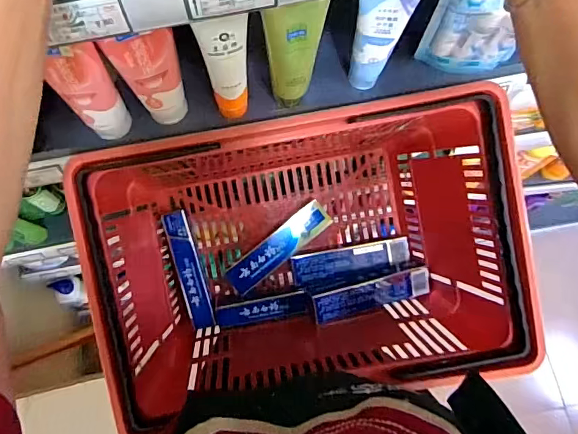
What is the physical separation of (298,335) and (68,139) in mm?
400

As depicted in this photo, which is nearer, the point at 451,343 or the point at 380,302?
the point at 451,343

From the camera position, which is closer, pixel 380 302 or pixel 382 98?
pixel 382 98

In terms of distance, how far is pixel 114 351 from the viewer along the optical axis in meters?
0.478

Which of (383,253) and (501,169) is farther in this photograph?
(383,253)

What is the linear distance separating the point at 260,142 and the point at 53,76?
219mm

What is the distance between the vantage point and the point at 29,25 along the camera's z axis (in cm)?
21.2

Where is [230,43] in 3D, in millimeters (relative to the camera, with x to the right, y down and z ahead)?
(-50, -146, 372)

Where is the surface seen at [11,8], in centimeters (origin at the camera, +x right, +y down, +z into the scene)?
(-13.1, -9.8, 20.0)

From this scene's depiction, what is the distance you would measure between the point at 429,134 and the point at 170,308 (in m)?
0.442

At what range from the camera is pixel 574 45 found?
0.241 m

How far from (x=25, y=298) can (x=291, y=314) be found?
64.0 centimetres

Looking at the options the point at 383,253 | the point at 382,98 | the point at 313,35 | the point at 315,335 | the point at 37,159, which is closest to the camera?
the point at 313,35

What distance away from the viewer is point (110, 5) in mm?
285

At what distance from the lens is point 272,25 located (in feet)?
1.196

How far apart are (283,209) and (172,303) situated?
22.7cm

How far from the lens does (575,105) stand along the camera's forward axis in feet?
0.837

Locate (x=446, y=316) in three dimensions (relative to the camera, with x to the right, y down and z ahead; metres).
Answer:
(0.221, 0.140, 0.667)

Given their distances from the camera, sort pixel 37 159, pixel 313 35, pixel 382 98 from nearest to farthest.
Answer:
pixel 313 35
pixel 37 159
pixel 382 98

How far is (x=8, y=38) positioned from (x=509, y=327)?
1.885ft

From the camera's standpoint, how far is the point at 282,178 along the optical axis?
725 millimetres

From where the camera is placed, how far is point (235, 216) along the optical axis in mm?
723

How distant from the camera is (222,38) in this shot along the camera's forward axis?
1.205ft
